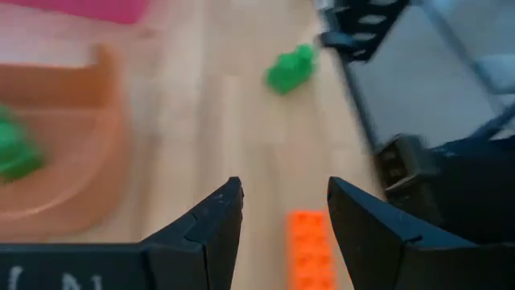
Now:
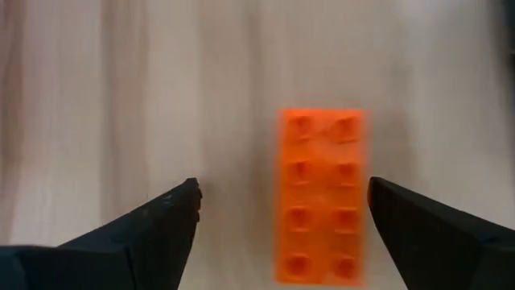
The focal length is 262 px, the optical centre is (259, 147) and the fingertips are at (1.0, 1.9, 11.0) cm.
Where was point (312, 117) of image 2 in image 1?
[306, 214]
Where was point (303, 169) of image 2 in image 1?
[304, 239]
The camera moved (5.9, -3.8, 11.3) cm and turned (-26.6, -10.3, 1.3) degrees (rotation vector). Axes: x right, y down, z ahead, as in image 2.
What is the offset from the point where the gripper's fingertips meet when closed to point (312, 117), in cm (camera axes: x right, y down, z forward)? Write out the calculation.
Match in image 1: (306, 214)
Lens distortion: small
Corrected for the turn = (306, 214) rotated by (26.6, 10.3, -1.3) degrees = (357, 88)
Parallax in x = 357 - 312 = 45 px
Pixels from centre = 357 - 259 = 98 px
Depth = (focal length * move right - pixels from centre * move ahead) / parallax = (262 * 5.9 - 98 * 11.3) / 45 = (1545.8 - 1107.4) / 45 = 438.4 / 45 = 9.7 cm
Right of the camera = (x - centre x) * depth / focal length = (312 - 259) * 9.7 / 262 = 2.0 cm
Down from the camera = (y - centre y) * depth / focal length = (117 - 147) * 9.7 / 262 = -1.1 cm
Offset = (right, down, depth) - fingertips = (2.0, -1.1, 9.7) - (1.0, 1.9, 11.0) = (1.0, -3.0, -1.3) cm
Is that point where the fingertips would close? no
